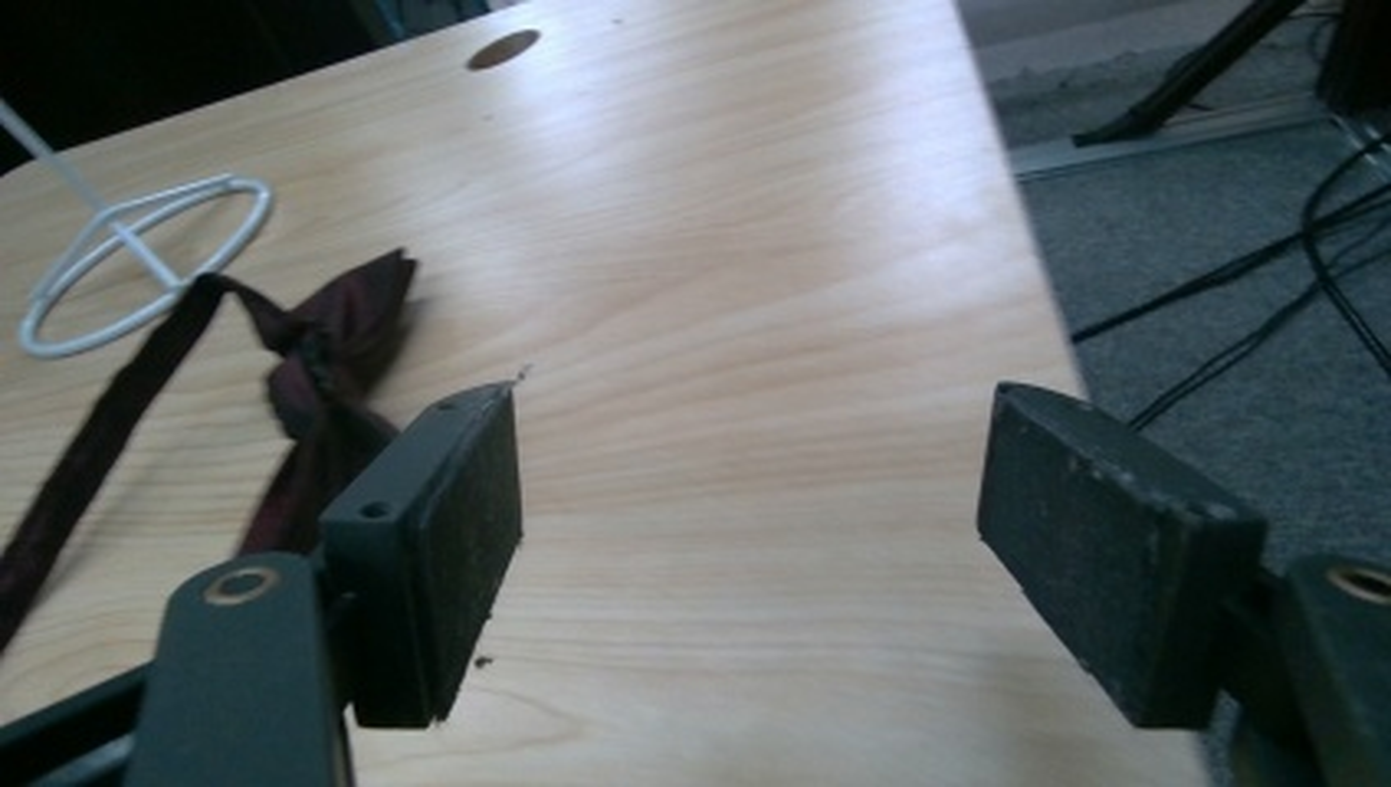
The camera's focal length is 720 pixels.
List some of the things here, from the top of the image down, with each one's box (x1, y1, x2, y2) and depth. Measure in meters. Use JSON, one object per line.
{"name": "white wire stand", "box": [0, 98, 272, 357], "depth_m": 0.404}
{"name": "black cable", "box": [1302, 134, 1391, 377], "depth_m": 0.991}
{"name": "black cable", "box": [1069, 184, 1391, 344], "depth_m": 0.968}
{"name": "dark red necktie", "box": [0, 249, 417, 653], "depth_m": 0.208}

